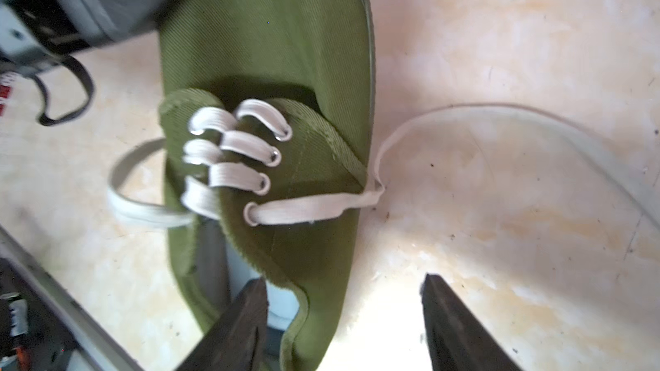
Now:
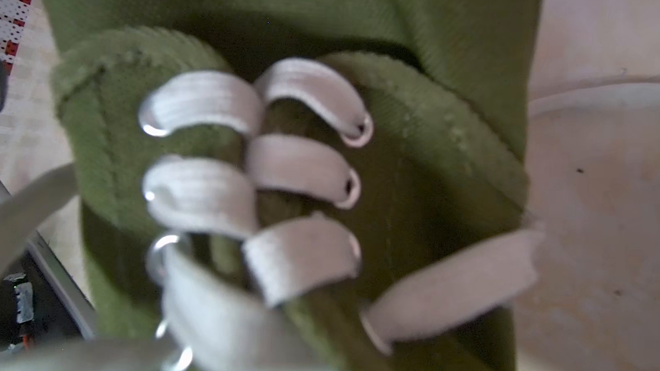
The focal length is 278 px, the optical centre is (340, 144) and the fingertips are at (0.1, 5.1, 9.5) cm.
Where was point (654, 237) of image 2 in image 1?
[468, 200]
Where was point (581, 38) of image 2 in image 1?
[430, 85]
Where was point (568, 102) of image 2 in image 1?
[429, 120]
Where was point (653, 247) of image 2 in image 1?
[468, 206]
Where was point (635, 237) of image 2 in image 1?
[460, 201]
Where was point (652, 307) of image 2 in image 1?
[469, 241]
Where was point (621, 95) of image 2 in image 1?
[454, 114]
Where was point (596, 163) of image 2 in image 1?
[440, 158]
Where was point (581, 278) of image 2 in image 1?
[433, 229]
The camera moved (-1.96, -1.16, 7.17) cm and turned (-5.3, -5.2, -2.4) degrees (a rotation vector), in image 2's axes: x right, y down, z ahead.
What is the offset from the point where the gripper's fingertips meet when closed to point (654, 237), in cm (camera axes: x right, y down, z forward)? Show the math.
Same point in image 1: (468, 200)
Lens distortion: small
With the camera's turn undone = (468, 200) rotated by (5.3, 5.2, 2.4) degrees = (496, 182)
Disparity in x = 496 - 654 = -158 px
Pixels from centre = 496 - 340 = 156 px
Depth = (focal length · move right - pixels from centre · move ahead) / disparity = (278 · (-1.96) - 156 · 7.17) / (-158) = (-544.88 - 1118.52) / (-158) = -1663.4 / (-158) = 10.5 cm
Right of the camera ≈ 11.9 cm
Down from the camera ≈ 3.3 cm
Offset = (right, down, depth) - fingertips = (11.9, 3.3, 10.5) - (0.1, 5.1, 9.5) = (11.8, -1.8, 1.0) cm
Between the fingers? no
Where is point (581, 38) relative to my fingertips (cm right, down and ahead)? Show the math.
Same point in image 1: (430, 85)
Lens distortion: small
With the camera's turn undone = (430, 85) rotated by (5.3, 5.2, 2.4) degrees = (465, 60)
Disparity in x = 465 - 581 = -116 px
Pixels from centre = 465 - 340 = 125 px
Depth = (focal length · move right - pixels from centre · move ahead) / disparity = (278 · (-1.96) - 125 · 7.17) / (-116) = (-544.88 - 896.25) / (-116) = -1441.13 / (-116) = 12.4 cm
Right of the camera ≈ 10.8 cm
Down from the camera ≈ -4.4 cm
Offset = (right, down, depth) - fingertips = (10.8, -4.4, 12.4) - (0.1, 5.1, 9.5) = (10.7, -9.5, 2.9) cm
Between the fingers? no
